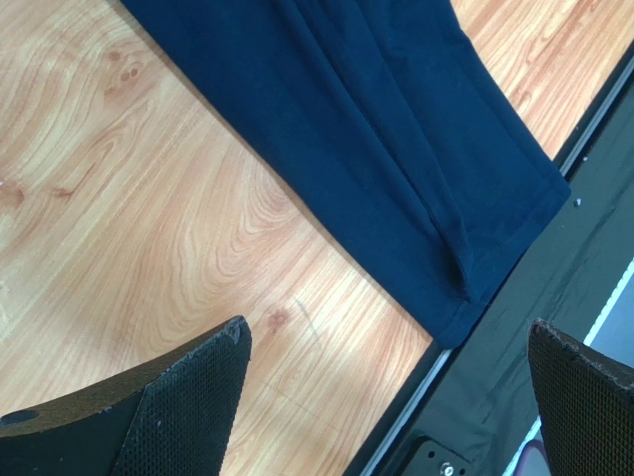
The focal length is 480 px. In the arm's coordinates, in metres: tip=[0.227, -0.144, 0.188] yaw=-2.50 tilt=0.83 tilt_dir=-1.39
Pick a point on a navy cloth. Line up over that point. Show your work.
Navy cloth: pixel (348, 82)
Spot straight below the gripper: (266, 262)
Offset right in the image ≈ 0.055 m
Offset up in the image ≈ 0.117 m
Image right, in the arm's axes = (cos(yaw), sin(yaw)) = (cos(-2.50), sin(-2.50)) = (-0.801, -0.598)
Image up, in the arm's axes = (-sin(yaw), cos(yaw)) = (0.598, -0.801)
Move = offset right · image right + offset up · image up = 0.055 · (-0.801, -0.598) + 0.117 · (0.598, -0.801) = (0.026, -0.127) m
Goal = tip + move = (0.227, -0.144) + (0.026, -0.127) = (0.253, -0.271) m
Length of the move = √(0.026² + (-0.127)²) = 0.130 m
Lined up before moving (within 0.02 m)? 0.130 ≥ 0.02, so no
